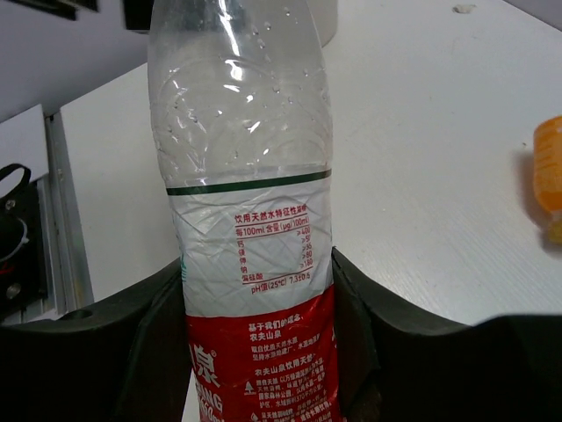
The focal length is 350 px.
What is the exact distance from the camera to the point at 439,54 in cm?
48.7

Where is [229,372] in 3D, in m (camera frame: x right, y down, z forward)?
(-0.015, 0.045, 0.099)

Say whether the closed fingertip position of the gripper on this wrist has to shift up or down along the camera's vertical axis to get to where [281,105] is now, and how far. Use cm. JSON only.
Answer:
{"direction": "up", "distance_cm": 5.0}

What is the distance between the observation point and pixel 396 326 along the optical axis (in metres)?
0.065

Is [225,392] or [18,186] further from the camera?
[18,186]

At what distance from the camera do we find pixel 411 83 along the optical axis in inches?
18.55

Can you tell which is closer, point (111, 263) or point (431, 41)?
point (111, 263)

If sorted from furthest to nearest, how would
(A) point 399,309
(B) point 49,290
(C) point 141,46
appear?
1. (C) point 141,46
2. (B) point 49,290
3. (A) point 399,309

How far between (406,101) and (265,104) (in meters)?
0.413

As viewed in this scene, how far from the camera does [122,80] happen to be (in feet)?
2.062

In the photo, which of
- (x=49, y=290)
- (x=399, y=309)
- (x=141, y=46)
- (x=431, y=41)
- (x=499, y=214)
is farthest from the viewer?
(x=141, y=46)

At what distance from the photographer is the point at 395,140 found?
433mm

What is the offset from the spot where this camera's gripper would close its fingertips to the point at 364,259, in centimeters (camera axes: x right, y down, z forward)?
(9.6, 3.0, 21.8)

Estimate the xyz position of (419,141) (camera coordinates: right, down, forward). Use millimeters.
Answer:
(171, -93, 424)

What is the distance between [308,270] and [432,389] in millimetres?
57

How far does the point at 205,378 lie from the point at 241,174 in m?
0.063

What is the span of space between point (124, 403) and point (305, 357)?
0.050 meters

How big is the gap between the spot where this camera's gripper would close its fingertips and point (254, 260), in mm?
51

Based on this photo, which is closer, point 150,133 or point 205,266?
point 205,266

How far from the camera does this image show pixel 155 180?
1.607ft

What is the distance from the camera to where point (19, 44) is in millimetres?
562

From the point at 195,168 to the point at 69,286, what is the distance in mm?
430

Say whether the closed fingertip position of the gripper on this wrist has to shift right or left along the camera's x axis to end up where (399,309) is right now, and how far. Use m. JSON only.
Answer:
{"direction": "right", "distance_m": 0.034}

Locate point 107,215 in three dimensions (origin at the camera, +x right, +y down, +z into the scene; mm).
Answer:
(-243, -1, 479)

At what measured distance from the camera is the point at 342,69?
515 mm

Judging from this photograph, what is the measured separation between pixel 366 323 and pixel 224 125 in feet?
0.217

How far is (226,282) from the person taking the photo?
0.098 metres
